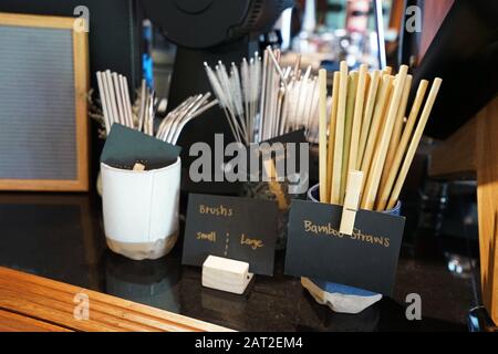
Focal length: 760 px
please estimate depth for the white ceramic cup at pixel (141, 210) ~0.741 m
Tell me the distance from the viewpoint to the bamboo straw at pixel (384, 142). ~0.666 m
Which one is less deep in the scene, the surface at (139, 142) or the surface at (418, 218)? The surface at (139, 142)
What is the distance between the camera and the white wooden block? ~0.721 m
